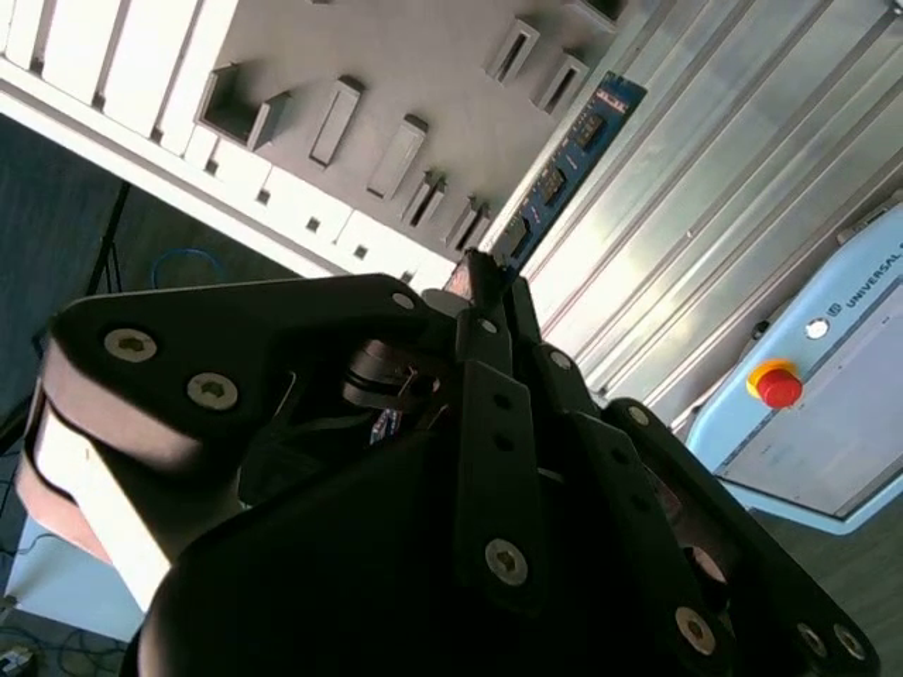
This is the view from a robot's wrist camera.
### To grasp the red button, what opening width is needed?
29mm.

